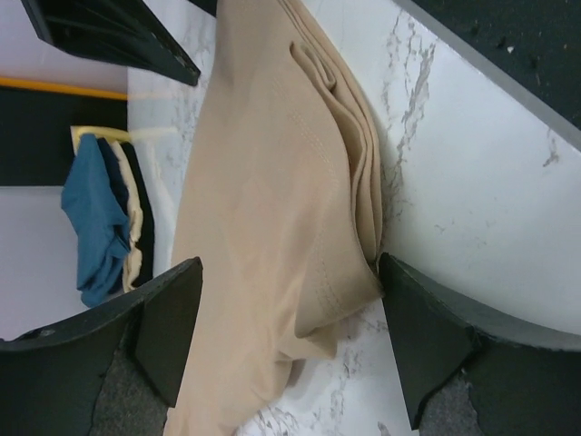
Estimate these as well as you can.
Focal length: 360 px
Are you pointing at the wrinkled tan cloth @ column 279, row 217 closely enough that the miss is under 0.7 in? No.
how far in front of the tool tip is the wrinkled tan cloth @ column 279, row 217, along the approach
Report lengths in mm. About 60 mm along the axis.
